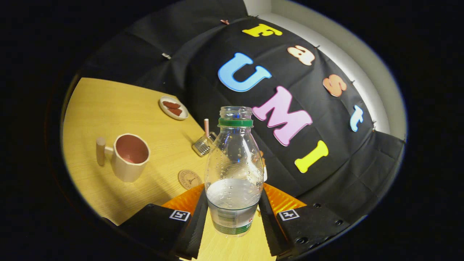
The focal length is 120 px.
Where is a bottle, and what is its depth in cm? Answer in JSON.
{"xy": [234, 171], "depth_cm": 9.7}
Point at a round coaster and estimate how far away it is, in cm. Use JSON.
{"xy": [189, 178], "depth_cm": 33.8}
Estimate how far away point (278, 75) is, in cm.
67.7
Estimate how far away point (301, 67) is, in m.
0.64
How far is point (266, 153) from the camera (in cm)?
73.4
